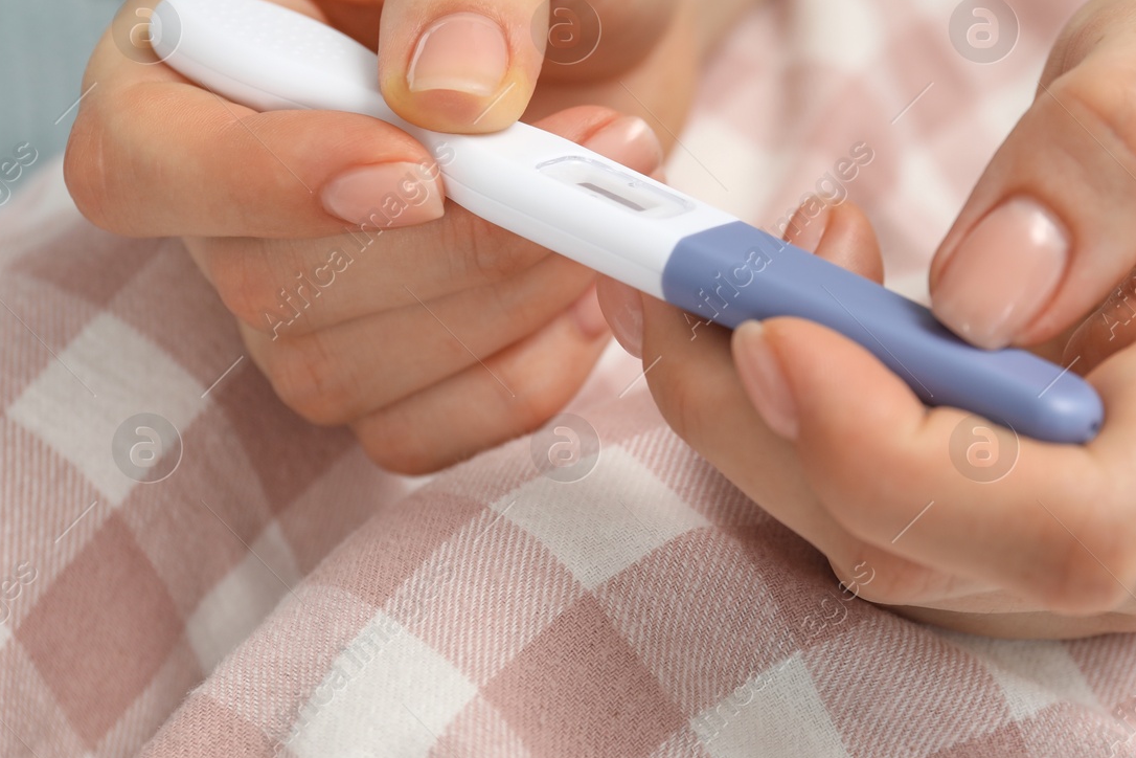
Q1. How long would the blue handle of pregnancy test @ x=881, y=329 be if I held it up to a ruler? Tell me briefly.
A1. About 57 millimeters, I think.

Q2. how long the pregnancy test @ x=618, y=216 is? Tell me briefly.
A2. Around 138 millimeters, longest side.

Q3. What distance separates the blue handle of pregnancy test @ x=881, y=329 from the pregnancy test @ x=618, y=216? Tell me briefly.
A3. About 40 millimeters, straight-line.

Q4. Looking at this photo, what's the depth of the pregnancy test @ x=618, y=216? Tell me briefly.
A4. Close to 222 millimeters.

